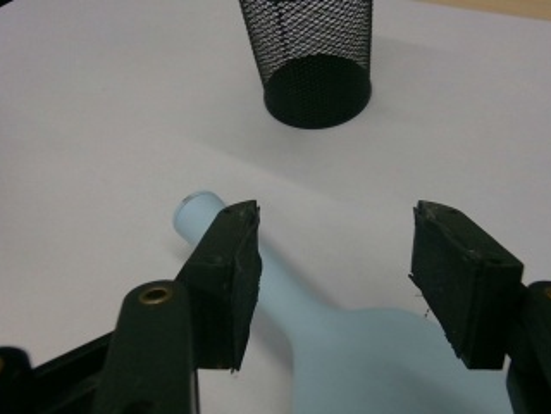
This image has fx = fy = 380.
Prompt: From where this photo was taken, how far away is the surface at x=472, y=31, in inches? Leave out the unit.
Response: 12

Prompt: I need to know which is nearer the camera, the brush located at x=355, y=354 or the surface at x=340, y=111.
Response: brush located at x=355, y=354

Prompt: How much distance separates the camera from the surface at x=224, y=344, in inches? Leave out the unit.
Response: 3

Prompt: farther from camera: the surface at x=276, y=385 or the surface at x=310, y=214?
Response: surface at x=310, y=214

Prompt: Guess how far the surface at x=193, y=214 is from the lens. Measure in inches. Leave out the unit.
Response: 8

